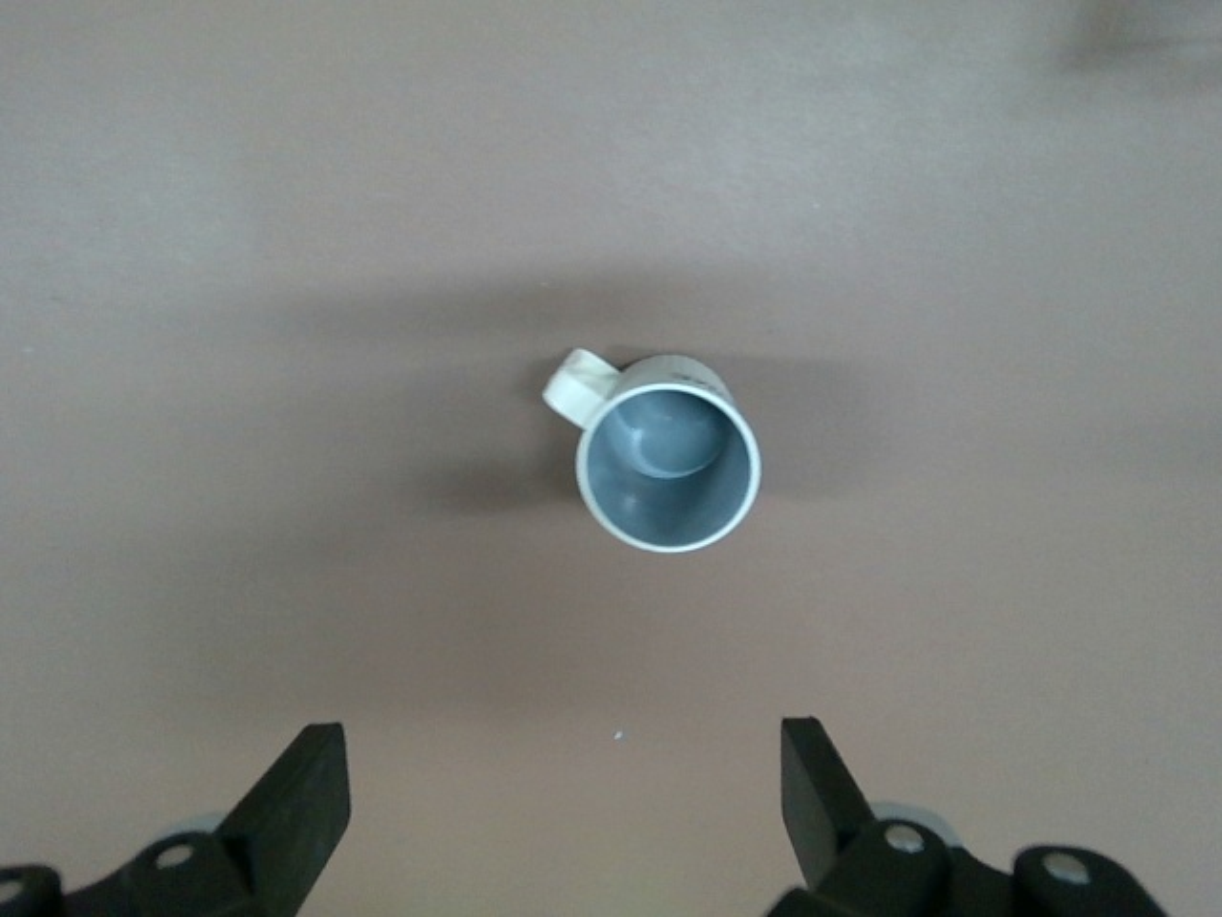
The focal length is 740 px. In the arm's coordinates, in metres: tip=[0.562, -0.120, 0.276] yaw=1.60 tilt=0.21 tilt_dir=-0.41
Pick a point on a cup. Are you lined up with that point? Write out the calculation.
Cup: pixel (669, 453)
Going straight down, the gripper lands at: (633, 424)
Gap right in the picture ≈ 0.020 m
Gap up in the picture ≈ -0.018 m
Picture right, in the arm's axes = (cos(yaw), sin(yaw)) = (cos(1.60), sin(1.60)) = (-0.029, 1.000)
Picture up, in the arm's axes = (-sin(yaw), cos(yaw)) = (-1.000, -0.029)
Move = gap right × picture right + gap up × picture up = 0.020 × (-0.029, 1.000) + (-0.018) × (-1.000, -0.029) = (0.017, 0.021) m
New position = tip + move = (0.562, -0.120) + (0.017, 0.021) = (0.579, -0.099) m
Length of the move = √(0.017² + 0.021²) = 0.027 m
Lined up (within 0.02 m)? 0.027 ≥ 0.02, so no
